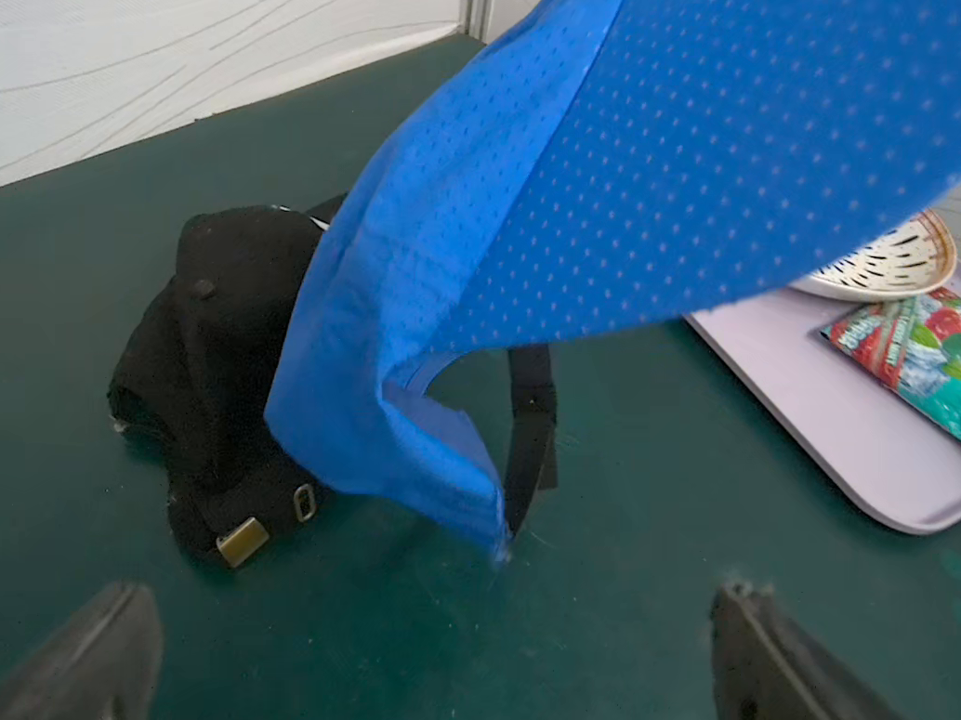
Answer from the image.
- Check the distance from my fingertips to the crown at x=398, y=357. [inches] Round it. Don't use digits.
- two inches
